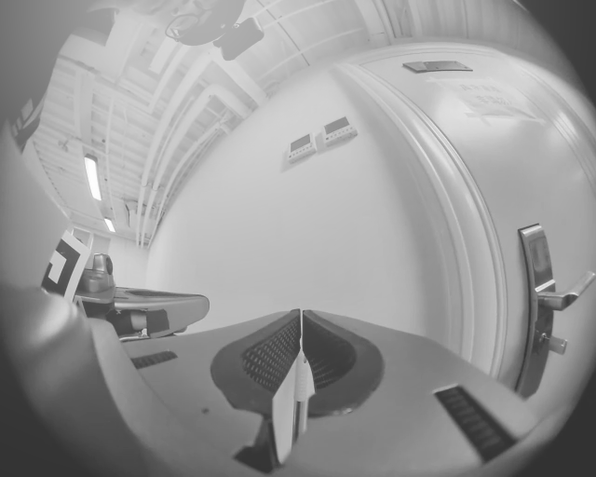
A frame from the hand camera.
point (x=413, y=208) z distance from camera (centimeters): 20
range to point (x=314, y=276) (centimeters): 26
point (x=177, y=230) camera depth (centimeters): 98
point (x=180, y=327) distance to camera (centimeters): 9
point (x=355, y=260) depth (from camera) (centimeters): 23
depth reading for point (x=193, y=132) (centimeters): 109
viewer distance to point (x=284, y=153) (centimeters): 42
